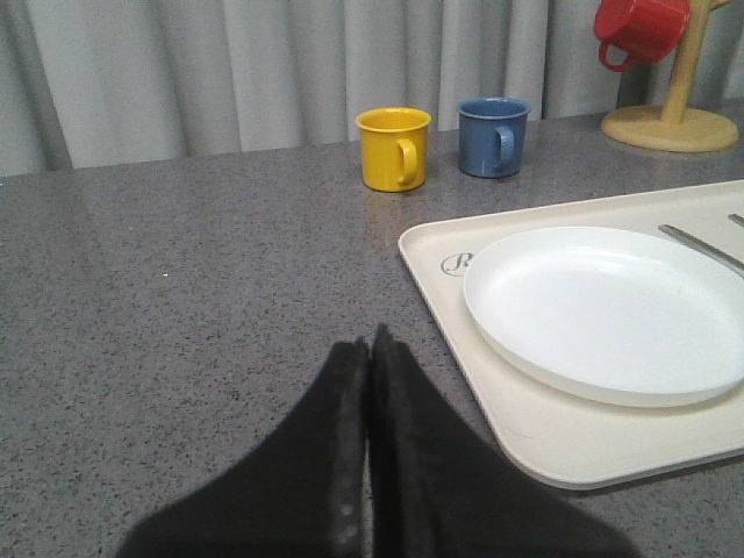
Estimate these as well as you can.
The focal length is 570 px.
**Estimate the camera's range to the wooden mug tree.**
70.0cm

**between the plate and the yellow mug near 393,130 which is further from camera**
The yellow mug

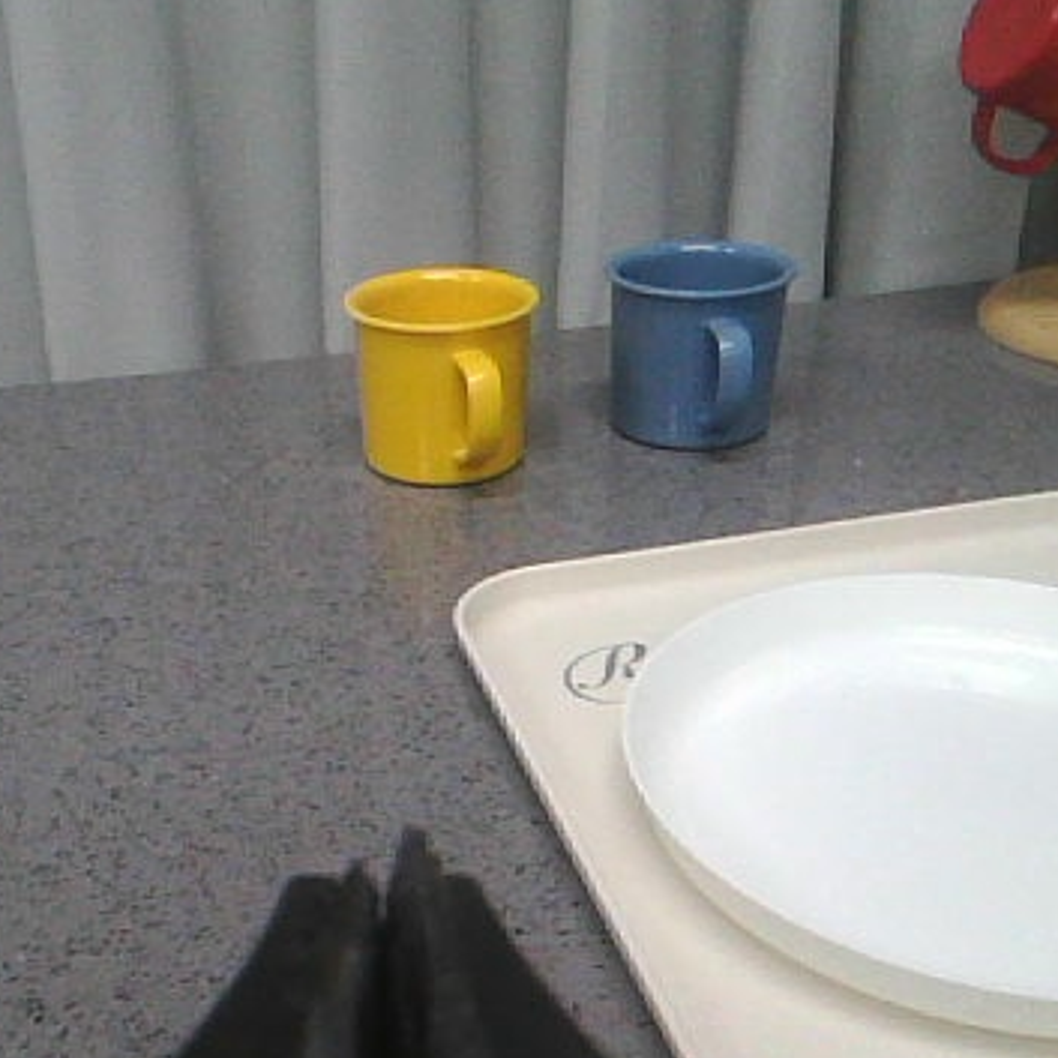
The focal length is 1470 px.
**Estimate the camera's range to the yellow mug.**
55.1cm

